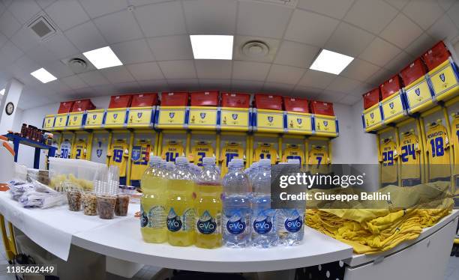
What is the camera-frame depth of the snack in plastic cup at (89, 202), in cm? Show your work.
Edges: (88, 191), (89, 215)
Actual size across the view: about 10.7 cm
Size in pixels = sqrt((89 - 88)^2 + (215 - 191)^2) = 24 px
Focal length: about 190 px
Depth = focal length * actual size / size in pixels = 190 * 10.7 / 24 = 84.7 cm
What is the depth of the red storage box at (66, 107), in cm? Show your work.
Edges: (57, 113), (73, 101)
Actual size across the view: about 45.9 cm
Size in pixels = sqrt((73 - 57)^2 + (113 - 101)^2) = 20 px
Depth = focal length * actual size / size in pixels = 190 * 45.9 / 20 = 436.1 cm
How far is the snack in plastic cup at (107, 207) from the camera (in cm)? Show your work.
Edges: (106, 195), (106, 219)
Actual size across the view: about 10.2 cm
Size in pixels = 219 - 195 = 24 px
Depth = focal length * actual size / size in pixels = 190 * 10.2 / 24 = 80.7 cm
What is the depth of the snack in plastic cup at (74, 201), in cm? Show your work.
Edges: (73, 190), (73, 211)
Actual size across the view: about 10.3 cm
Size in pixels = 211 - 190 = 21 px
Depth = focal length * actual size / size in pixels = 190 * 10.3 / 21 = 93.2 cm
